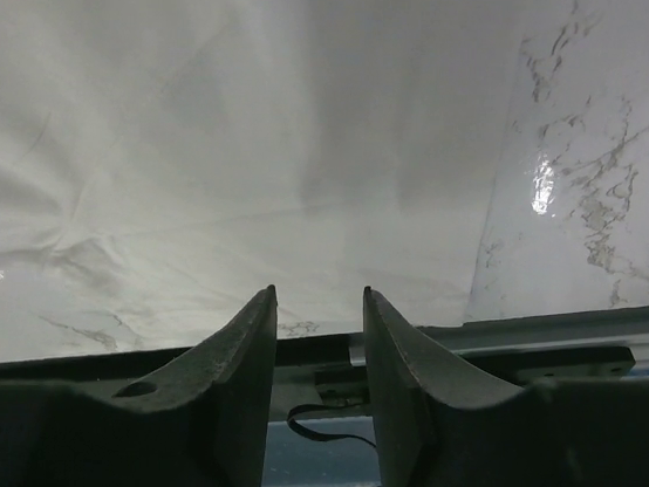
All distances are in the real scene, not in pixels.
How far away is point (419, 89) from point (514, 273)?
0.12 m

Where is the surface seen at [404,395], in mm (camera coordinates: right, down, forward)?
(12, 23, 71)

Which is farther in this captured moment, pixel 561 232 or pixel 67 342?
pixel 67 342

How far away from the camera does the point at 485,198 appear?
0.17 m

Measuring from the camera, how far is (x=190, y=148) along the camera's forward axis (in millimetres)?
142

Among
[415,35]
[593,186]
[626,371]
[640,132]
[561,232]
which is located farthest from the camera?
[626,371]

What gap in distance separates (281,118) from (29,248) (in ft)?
0.41

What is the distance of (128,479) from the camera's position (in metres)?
0.04

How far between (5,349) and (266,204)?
8.56 inches

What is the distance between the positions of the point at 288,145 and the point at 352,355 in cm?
17.9

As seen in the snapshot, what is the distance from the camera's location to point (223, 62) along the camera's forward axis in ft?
0.39

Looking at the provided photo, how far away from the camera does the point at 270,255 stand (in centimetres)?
19.3

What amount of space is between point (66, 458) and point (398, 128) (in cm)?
12.3

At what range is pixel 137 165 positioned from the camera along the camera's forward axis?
0.15 metres

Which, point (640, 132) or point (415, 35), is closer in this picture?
point (415, 35)

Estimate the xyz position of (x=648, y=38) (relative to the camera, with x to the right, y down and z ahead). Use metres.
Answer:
(0.083, -0.053, 0.115)

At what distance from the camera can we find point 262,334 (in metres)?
0.11

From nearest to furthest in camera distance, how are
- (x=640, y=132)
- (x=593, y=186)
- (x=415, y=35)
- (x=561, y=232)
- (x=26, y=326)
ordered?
(x=415, y=35), (x=640, y=132), (x=593, y=186), (x=561, y=232), (x=26, y=326)

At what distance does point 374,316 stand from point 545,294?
144mm

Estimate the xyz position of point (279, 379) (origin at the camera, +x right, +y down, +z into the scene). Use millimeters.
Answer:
(-30, 92, 311)

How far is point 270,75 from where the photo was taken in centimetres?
12.2

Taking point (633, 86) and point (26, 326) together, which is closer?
point (633, 86)

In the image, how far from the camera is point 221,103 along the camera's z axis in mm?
129
